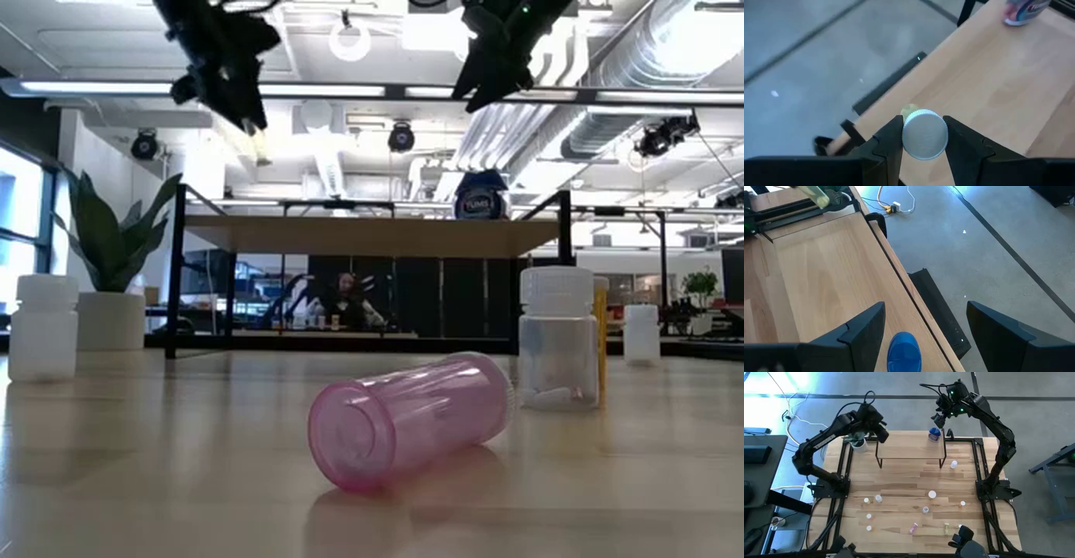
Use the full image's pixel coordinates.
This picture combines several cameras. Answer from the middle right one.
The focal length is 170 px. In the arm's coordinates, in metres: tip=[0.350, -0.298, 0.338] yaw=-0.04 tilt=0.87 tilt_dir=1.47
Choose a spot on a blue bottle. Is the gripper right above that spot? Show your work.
Blue bottle: at (902, 351)
Spot straight below the gripper: (915, 338)
Gap right in the picture ≈ -0.014 m
Gap up in the picture ≈ -0.017 m
Picture right, in the arm's axes = (cos(yaw), sin(yaw)) = (cos(-0.04), sin(-0.04)) = (0.999, -0.040)
Picture up, in the arm's axes = (-sin(yaw), cos(yaw)) = (0.040, 0.999)
Move = gap right * picture right + gap up * picture up = -0.014 * (0.999, -0.040) + (-0.017) * (0.040, 0.999) = (-0.015, -0.016) m
New position = tip + move = (0.350, -0.298) + (-0.015, -0.016) = (0.335, -0.314) m
Length of the move = sqrt((-0.015)^2 + (-0.016)^2) = 0.022 m
Lined up (within 0.02 m)? 0.022 >= 0.02, so no
